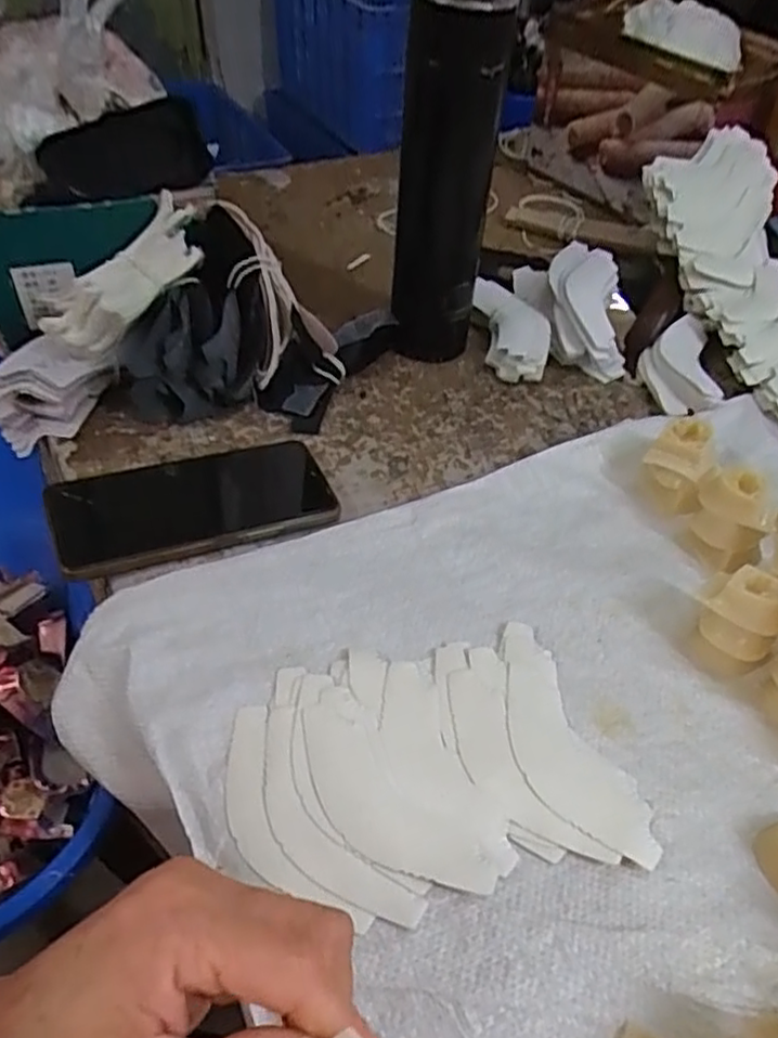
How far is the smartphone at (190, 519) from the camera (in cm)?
43.8
